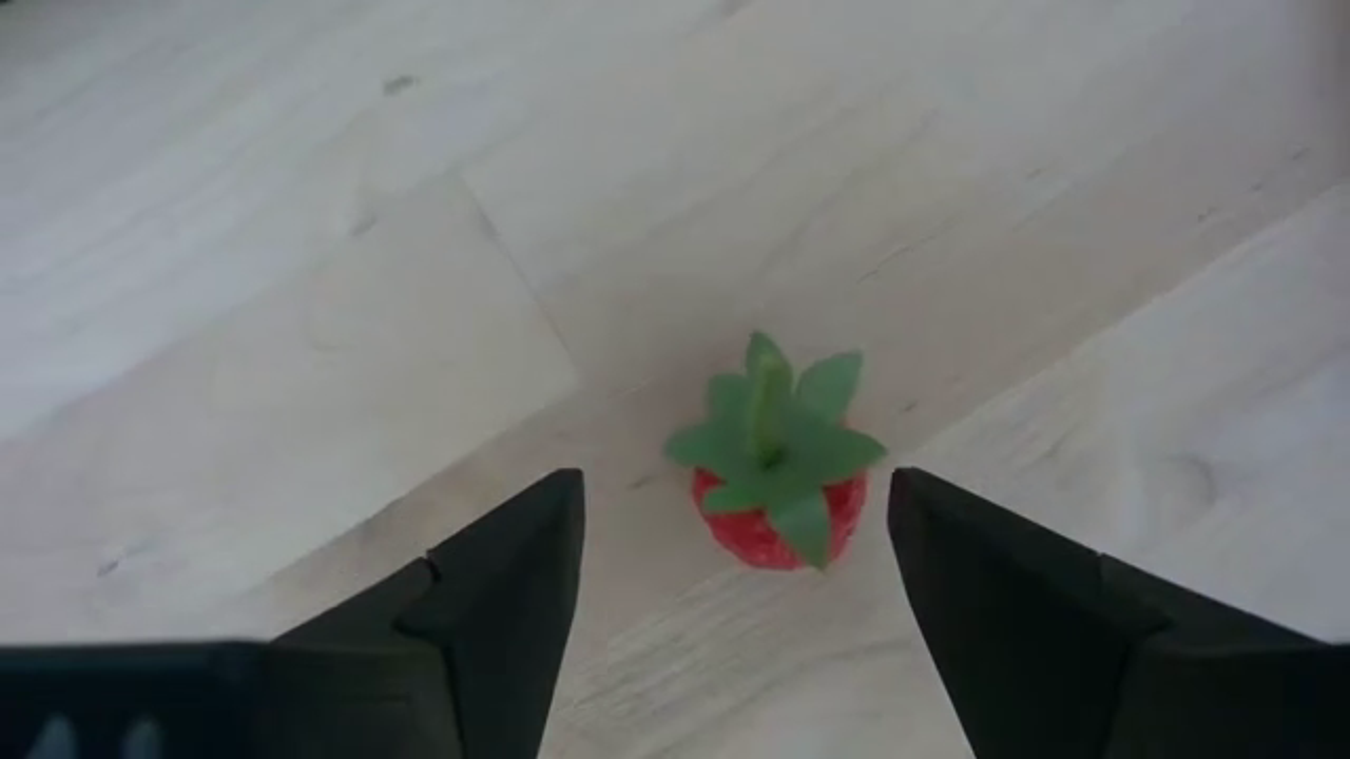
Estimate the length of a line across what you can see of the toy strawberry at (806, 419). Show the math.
Real span ≈ 4.7 cm
Edges: (722, 543), (853, 352)
Span in pixels = √((853 − 722)² + (543 − 352)²) = 232 px
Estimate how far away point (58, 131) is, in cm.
12.4
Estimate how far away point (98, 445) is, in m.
0.129
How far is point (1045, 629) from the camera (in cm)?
6.9
